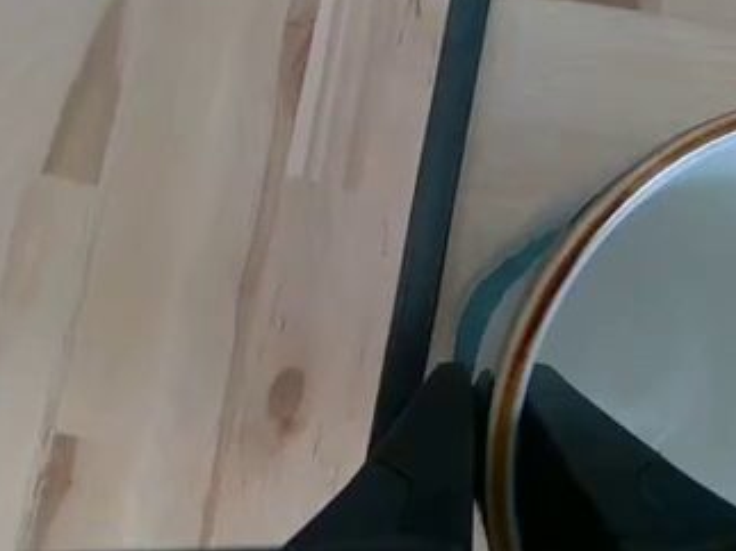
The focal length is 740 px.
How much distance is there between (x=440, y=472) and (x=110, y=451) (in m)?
0.336

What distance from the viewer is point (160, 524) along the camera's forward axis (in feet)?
1.203

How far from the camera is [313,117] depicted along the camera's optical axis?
1.250 feet

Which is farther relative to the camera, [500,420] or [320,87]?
[320,87]

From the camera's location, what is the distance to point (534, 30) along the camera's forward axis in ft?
0.734

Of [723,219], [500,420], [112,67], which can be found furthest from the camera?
[112,67]

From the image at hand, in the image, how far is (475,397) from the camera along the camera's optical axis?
0.311 ft

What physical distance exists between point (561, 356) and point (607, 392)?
0.036ft

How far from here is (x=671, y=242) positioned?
0.400 feet

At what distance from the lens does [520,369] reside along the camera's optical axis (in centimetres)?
9.4

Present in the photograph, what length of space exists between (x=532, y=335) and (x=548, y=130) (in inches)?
5.49

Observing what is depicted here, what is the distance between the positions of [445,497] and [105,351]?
0.341 m

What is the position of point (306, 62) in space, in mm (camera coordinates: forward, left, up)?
(384, 31, 110)

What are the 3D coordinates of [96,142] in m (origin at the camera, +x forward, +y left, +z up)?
(0.391, 0.138, 0.069)

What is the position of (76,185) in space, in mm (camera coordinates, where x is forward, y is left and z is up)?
(389, 148, 46)

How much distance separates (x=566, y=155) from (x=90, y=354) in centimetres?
26.5

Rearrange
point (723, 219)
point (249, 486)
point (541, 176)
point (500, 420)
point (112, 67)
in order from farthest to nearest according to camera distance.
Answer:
1. point (112, 67)
2. point (249, 486)
3. point (541, 176)
4. point (723, 219)
5. point (500, 420)

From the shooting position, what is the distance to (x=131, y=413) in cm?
37.4

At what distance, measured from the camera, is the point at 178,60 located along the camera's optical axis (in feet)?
1.284

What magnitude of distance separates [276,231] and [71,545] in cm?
18.2

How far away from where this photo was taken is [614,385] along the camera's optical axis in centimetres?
12.8

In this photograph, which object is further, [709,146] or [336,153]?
[336,153]
